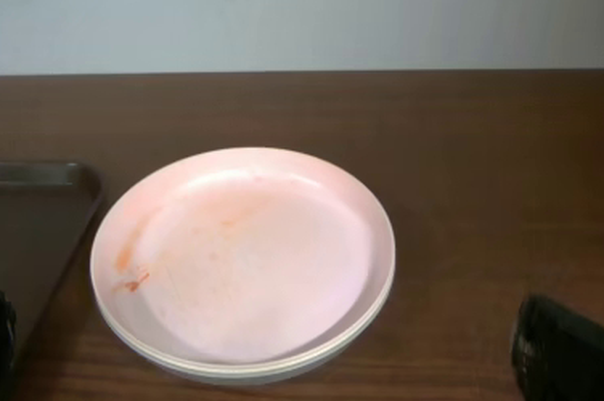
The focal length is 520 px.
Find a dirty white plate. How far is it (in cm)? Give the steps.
Pixel: (241, 255)
Edges: (90, 265), (394, 265)
Apparent span = 394 − 90 = 304 px
True span ≈ 18.3 cm
Distance = focal length × true span ÷ apparent span = 520 × 18.3 ÷ 304 = 31.3 cm
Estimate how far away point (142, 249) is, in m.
0.34
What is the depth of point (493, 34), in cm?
58.6
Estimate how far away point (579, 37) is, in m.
0.58
